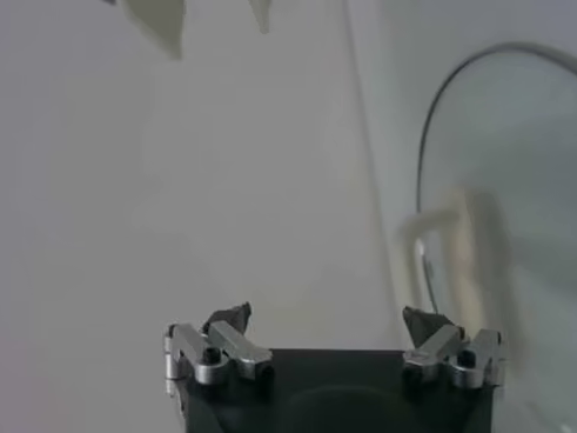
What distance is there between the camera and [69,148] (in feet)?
1.843

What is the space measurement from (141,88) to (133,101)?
0.070 ft

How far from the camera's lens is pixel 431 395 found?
0.134 metres

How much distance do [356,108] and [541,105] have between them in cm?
37.8

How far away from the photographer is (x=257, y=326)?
59.7cm

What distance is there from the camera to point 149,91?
0.549 m

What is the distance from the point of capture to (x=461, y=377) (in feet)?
0.456

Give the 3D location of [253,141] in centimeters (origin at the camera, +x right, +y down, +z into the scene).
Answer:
(-4.9, -10.6, 55.6)

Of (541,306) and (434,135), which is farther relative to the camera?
(434,135)

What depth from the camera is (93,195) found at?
1.875 ft

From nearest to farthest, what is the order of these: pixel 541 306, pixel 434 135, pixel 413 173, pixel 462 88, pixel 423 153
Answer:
pixel 541 306 → pixel 462 88 → pixel 434 135 → pixel 423 153 → pixel 413 173

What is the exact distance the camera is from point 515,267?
22.9 cm

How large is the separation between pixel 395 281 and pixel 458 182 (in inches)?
11.60

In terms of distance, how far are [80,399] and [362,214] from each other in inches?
20.59

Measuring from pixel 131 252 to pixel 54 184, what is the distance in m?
0.142

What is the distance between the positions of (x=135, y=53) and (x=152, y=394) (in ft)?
1.666

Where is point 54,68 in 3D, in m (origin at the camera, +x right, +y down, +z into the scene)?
(-0.318, -0.201, 0.546)

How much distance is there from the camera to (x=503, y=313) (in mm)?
233

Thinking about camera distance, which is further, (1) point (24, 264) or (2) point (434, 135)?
(1) point (24, 264)

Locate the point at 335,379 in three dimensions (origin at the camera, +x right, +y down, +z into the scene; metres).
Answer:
(0.018, 0.062, 0.145)

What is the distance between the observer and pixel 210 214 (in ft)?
1.880

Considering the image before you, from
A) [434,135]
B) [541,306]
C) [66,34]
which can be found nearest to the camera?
[541,306]

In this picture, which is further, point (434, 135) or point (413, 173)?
point (413, 173)
